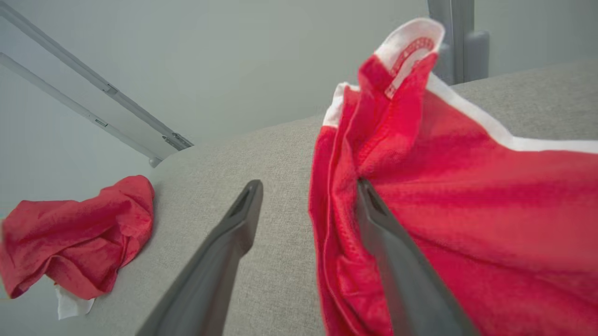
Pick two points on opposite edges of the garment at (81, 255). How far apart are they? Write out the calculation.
Real span: about 13.7 cm
Endpoints: (69, 200), (91, 297)
Apparent span = sqrt((91 - 69)^2 + (297 - 200)^2) = 99 px
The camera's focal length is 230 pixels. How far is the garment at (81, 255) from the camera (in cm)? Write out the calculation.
Distance = focal length * real span / apparent span = 230 * 13.7 / 99 = 31.8 cm
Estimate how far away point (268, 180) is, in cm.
27.0
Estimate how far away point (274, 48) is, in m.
0.55
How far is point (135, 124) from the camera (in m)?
0.87
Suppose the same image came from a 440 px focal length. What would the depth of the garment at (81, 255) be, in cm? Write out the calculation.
Distance = focal length * real span / apparent span = 440 * 13.7 / 99 = 60.9 cm
